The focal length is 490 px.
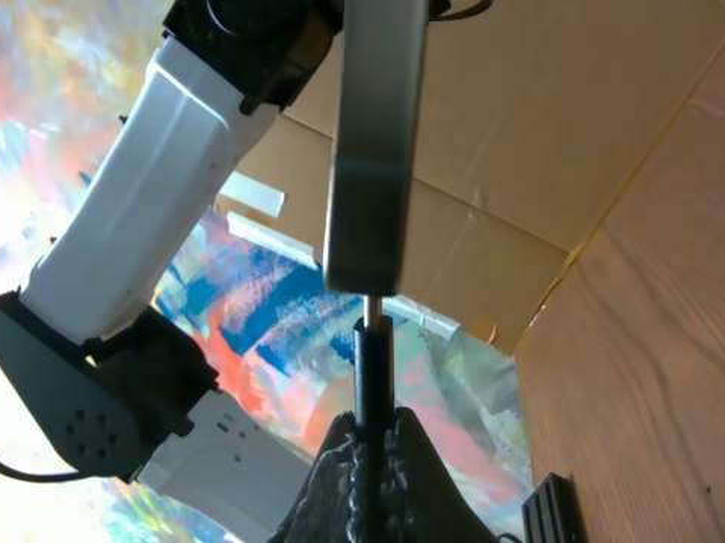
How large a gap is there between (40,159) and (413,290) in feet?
2.460

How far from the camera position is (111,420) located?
0.275 m

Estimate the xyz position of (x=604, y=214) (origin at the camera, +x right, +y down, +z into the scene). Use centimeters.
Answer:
(37.3, -8.7, 74.9)

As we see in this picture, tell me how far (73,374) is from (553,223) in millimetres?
696

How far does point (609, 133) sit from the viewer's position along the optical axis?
0.704 metres

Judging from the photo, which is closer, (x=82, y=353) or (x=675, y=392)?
(x=82, y=353)

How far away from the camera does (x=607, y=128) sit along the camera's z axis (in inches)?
27.62

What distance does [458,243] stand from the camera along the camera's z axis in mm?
818

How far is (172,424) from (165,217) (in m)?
0.127

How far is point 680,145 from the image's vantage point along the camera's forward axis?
0.625m

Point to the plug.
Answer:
(369, 355)

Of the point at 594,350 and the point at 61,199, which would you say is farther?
the point at 61,199

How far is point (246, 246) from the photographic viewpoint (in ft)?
2.971

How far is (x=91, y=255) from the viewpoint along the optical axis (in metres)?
0.266

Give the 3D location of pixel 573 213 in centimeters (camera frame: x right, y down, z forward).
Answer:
(32.8, -9.1, 76.0)

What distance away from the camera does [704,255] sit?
472 millimetres

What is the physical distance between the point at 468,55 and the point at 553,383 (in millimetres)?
475
